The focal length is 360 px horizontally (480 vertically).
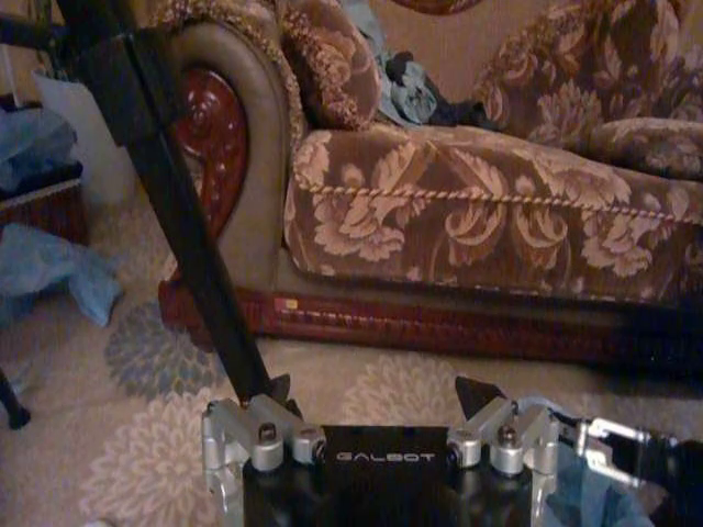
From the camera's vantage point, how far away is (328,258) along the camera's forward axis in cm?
76.5

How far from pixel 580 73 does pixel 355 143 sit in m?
1.053

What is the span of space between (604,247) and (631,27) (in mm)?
933

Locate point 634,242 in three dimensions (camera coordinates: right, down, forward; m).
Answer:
(0.643, -0.045, 0.824)

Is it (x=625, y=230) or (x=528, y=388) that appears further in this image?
(x=528, y=388)

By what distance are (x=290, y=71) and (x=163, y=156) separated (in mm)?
603

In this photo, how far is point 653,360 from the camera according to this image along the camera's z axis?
106.7 centimetres

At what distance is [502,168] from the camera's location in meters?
0.791

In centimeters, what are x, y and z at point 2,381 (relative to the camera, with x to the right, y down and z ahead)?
(-70.3, 16.9, 70.7)

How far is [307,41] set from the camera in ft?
2.493

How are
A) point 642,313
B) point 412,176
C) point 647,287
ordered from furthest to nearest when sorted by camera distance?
point 642,313 > point 647,287 > point 412,176

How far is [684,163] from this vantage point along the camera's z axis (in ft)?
3.245

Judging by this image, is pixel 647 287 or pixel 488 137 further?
pixel 488 137

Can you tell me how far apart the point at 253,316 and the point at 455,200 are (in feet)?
1.709

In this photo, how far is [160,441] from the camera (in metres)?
0.746

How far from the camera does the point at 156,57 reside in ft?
0.576

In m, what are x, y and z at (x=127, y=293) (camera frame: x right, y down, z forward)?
(-0.678, 0.057, 1.051)

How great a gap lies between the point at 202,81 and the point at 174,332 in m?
0.533

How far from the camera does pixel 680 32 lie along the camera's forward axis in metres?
1.350

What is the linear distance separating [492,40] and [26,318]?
5.795 ft

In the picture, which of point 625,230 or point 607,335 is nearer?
point 625,230

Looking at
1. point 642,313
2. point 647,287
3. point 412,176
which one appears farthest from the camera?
point 642,313

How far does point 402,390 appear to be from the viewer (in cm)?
95.6
